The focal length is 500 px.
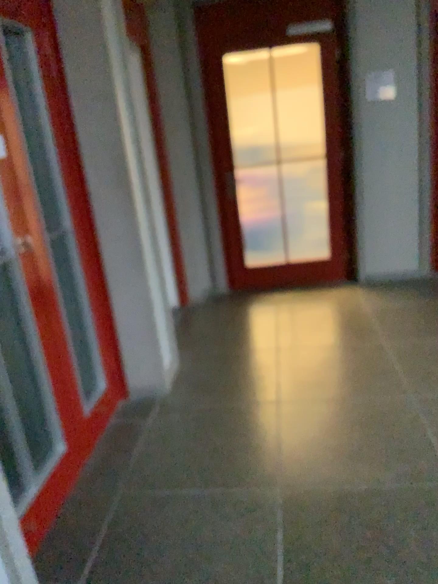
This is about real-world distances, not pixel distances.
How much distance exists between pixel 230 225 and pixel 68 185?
2.22 meters

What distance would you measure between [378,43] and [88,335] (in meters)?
3.15

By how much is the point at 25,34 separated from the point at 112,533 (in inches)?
82.1

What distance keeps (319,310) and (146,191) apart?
1.81 meters

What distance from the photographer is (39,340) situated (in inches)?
82.0

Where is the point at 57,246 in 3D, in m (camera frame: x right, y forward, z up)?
(-0.72, 2.25, 0.18)

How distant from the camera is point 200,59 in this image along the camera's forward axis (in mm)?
4078

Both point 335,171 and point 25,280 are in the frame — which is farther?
point 335,171

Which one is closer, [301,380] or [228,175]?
[301,380]

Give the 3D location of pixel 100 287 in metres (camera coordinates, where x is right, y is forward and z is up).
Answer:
(-0.64, 2.70, -0.01)

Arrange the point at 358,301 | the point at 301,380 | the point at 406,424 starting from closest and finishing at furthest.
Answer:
1. the point at 406,424
2. the point at 301,380
3. the point at 358,301

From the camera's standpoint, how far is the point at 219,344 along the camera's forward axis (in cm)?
350

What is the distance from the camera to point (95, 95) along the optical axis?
246 centimetres

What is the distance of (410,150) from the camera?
4074 mm

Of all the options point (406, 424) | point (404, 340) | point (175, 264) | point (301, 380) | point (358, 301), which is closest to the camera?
point (406, 424)

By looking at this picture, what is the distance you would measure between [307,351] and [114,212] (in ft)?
4.99

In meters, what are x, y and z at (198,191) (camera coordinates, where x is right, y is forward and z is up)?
(-0.17, 4.39, 0.83)

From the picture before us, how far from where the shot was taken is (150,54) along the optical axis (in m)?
3.81

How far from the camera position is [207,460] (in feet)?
7.46

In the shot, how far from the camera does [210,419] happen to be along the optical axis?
2605 mm

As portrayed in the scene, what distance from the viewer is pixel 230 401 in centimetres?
275

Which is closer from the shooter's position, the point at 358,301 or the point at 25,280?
the point at 25,280

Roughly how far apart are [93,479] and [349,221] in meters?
3.09
